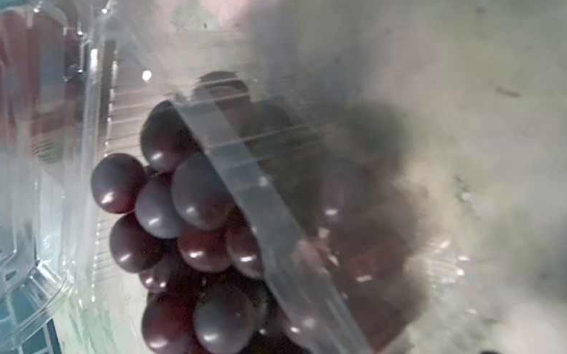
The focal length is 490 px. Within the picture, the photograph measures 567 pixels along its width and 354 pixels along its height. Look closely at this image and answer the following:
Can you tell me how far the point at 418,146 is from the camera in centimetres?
13.2

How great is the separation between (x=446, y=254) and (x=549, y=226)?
2.8 cm

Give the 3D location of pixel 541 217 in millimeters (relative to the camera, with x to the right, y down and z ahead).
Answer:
(53, 7, 114)

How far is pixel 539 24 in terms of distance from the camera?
10.2cm

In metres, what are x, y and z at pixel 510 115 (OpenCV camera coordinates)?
(0.048, -0.013, 0.112)

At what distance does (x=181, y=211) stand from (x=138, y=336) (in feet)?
0.875

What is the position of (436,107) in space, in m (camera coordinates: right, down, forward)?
(0.037, -0.017, 0.125)

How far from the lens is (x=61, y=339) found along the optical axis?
0.679 m

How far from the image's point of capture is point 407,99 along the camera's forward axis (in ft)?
0.427

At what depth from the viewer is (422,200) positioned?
0.448ft

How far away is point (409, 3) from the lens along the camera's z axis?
121 mm

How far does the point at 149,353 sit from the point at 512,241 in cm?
29.6

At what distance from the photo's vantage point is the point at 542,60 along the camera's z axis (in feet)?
0.341

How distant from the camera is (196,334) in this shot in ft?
0.496

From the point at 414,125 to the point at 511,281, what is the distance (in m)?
0.039

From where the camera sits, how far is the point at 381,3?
0.127m
